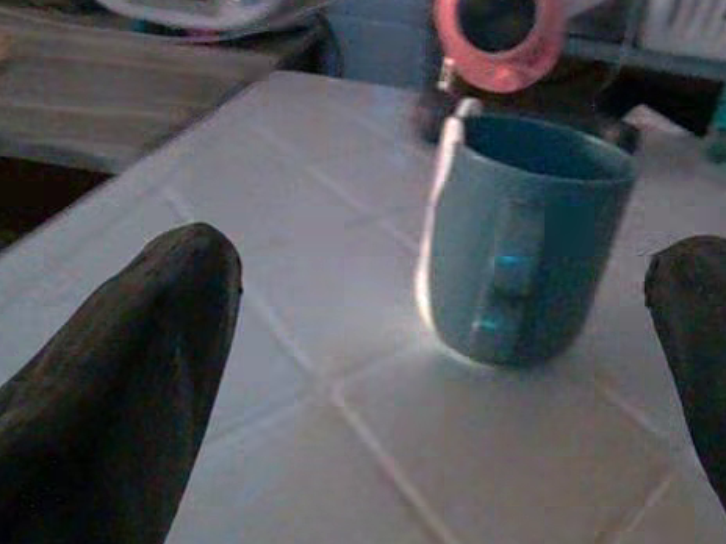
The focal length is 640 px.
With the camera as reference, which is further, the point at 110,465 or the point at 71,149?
the point at 71,149

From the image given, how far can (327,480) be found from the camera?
0.21m

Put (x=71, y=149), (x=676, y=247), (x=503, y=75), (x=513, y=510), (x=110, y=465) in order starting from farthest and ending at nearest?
(x=503, y=75), (x=71, y=149), (x=513, y=510), (x=676, y=247), (x=110, y=465)

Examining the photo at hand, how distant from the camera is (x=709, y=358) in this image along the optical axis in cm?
8.2

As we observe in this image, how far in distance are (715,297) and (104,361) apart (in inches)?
2.88

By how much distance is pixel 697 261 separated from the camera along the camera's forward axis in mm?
86

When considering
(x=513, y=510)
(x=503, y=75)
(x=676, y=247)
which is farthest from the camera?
(x=503, y=75)

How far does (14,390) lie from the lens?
0.06 meters

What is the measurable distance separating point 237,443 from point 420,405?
0.07m

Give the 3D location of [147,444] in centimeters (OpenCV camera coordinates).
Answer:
(-2.3, 1.9, 7.2)

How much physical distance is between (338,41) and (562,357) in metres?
0.77

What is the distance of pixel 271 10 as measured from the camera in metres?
0.70

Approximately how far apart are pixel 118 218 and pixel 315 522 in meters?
0.21

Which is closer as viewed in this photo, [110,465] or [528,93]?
[110,465]

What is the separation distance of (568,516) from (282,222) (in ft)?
0.69

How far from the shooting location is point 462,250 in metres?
0.23

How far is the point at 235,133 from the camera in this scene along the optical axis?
18.41 inches

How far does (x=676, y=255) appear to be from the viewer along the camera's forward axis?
0.300 feet

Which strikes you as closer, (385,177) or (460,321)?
(460,321)

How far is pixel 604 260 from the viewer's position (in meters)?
0.23

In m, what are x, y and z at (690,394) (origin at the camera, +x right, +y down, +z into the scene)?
(0.046, 0.017, 0.088)

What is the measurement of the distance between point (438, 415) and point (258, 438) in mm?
67

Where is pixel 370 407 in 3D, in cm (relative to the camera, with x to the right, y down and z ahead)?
(0.3, 5.0, 23.9)
